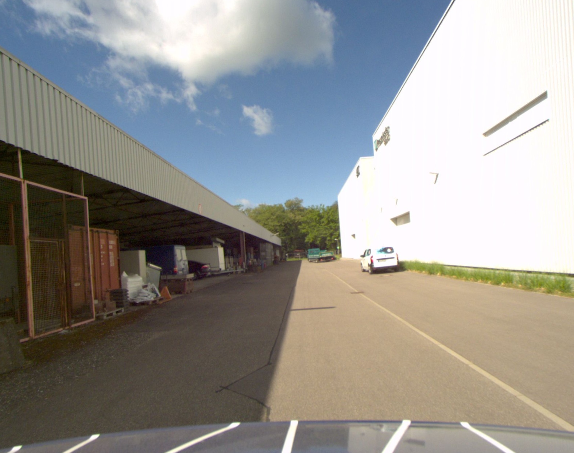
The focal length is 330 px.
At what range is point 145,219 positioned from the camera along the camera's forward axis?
79.2ft

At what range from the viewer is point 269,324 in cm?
792

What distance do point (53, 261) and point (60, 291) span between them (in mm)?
1812

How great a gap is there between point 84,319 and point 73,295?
0.87 metres

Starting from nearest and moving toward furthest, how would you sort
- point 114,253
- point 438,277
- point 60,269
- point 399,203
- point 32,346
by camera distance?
point 32,346 < point 60,269 < point 114,253 < point 438,277 < point 399,203

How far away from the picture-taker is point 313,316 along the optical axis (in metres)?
8.72

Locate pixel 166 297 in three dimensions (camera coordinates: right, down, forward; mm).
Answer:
(-4450, 2660, 12293)

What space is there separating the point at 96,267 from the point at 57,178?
234 inches

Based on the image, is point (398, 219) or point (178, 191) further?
point (398, 219)

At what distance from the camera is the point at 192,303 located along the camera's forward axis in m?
12.2

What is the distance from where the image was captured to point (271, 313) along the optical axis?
9.43 m

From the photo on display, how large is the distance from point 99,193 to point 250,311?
1155 centimetres

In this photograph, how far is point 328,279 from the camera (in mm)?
20742

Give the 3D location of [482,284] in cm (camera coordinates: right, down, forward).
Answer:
(719, 215, 1184)

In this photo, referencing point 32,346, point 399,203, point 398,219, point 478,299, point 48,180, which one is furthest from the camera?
point 398,219

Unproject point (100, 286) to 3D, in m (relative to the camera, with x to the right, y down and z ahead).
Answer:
(-5.68, 1.84, 10.15)

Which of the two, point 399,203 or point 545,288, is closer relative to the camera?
point 545,288

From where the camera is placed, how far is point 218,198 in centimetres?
2206

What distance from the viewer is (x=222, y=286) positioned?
61.0ft

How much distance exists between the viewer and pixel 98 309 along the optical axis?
9270mm

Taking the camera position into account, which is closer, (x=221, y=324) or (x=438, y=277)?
(x=221, y=324)

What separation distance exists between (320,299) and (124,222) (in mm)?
17730

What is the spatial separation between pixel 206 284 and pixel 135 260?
22.6 feet
